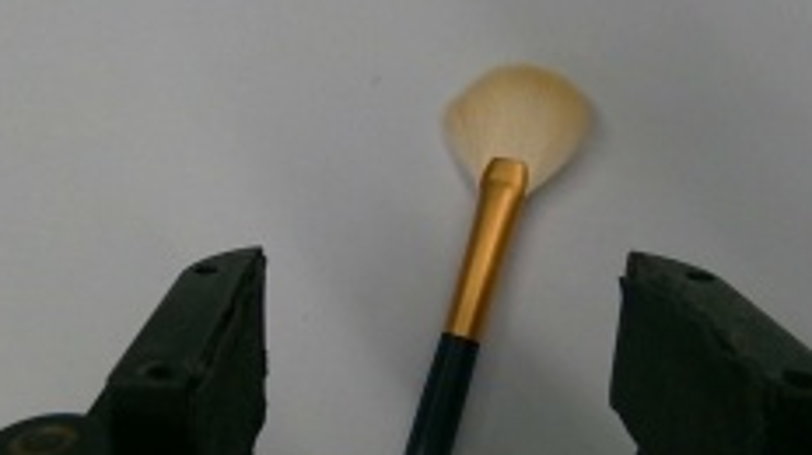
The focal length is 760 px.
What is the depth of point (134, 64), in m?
0.166
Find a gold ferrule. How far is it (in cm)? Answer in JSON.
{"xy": [505, 180], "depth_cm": 14.4}
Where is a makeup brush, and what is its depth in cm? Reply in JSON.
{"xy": [519, 117], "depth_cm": 14.5}
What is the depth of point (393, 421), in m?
0.143
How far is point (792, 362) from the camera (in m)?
0.071
